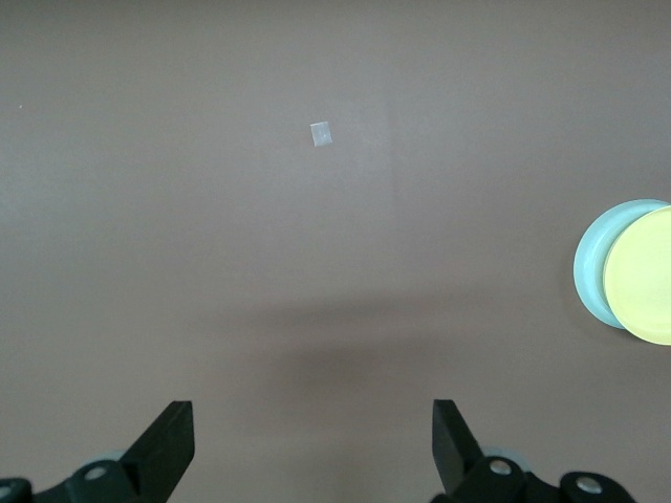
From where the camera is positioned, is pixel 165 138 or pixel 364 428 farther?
pixel 364 428

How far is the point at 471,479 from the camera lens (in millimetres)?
102

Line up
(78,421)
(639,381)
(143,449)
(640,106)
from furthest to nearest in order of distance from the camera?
(78,421) → (639,381) → (640,106) → (143,449)

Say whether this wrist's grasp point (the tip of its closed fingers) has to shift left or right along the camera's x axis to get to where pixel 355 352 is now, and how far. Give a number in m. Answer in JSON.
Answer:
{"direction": "right", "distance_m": 0.035}

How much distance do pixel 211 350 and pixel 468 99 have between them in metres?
0.502

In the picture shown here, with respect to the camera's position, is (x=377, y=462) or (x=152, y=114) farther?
(x=377, y=462)

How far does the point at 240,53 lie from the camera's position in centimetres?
53.8

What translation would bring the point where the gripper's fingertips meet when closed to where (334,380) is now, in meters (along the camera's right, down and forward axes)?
(0.005, 0.120, 0.429)

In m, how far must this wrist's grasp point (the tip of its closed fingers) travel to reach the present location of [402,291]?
0.420

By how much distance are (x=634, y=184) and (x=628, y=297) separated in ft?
0.501

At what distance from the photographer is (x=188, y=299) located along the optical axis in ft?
1.920

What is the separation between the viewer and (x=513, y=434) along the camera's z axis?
594 mm

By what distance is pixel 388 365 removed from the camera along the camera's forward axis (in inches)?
23.12

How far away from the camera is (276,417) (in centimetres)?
60.5

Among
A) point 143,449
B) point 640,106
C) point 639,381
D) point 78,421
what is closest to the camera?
point 143,449

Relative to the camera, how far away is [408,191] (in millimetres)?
554

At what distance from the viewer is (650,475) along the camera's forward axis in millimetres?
594

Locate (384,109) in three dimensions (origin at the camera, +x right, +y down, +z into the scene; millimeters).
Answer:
(61, -196, 541)

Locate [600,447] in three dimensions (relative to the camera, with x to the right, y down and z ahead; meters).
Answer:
(0.384, 0.282, 0.592)

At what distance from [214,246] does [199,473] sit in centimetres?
35.3

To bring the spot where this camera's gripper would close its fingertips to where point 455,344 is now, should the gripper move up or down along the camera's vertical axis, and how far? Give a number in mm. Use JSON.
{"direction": "down", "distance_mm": 64}

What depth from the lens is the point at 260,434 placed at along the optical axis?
23.98 inches

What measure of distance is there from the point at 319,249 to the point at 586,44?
440mm

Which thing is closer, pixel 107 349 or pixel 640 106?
pixel 640 106

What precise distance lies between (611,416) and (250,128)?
2.163 feet

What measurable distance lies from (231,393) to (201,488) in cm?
16.7

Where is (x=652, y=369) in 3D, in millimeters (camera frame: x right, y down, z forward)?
(448, 162, 575)
